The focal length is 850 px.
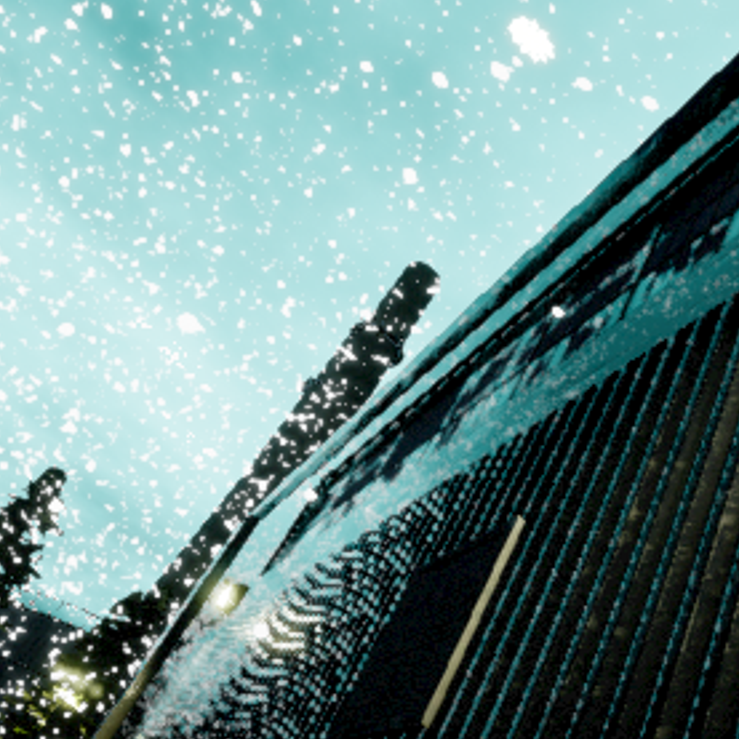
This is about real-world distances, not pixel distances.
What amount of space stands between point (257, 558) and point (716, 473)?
8.95 metres

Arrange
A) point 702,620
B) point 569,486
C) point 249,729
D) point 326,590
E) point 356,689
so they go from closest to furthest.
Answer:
point 702,620
point 569,486
point 356,689
point 249,729
point 326,590

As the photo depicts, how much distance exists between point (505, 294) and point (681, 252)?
2.89m

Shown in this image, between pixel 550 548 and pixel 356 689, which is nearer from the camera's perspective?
pixel 550 548

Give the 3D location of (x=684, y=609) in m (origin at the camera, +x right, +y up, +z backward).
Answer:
(0.85, -0.65, -2.15)

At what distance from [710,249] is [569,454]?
1.49 meters

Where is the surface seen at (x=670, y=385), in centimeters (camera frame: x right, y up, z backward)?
(119, -7, -323)

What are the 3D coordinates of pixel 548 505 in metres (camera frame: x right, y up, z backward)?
(0.77, -0.59, -3.52)

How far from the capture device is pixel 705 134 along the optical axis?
17.7 ft

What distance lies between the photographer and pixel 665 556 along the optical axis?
2.41m

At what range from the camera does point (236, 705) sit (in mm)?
6251

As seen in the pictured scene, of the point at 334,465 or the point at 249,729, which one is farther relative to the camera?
the point at 334,465

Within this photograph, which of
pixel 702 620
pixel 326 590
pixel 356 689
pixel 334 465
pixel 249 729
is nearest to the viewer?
pixel 702 620

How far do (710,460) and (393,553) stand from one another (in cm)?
294

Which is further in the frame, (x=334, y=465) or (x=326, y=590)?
(x=334, y=465)

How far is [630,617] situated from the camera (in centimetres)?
236

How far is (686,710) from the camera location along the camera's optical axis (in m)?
1.86

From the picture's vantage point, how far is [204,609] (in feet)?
40.2

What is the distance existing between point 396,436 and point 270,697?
381 cm

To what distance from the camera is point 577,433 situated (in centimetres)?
379

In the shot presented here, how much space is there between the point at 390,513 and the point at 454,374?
6.87 feet

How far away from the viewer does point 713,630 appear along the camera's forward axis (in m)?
1.98

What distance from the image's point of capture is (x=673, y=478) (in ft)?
8.85
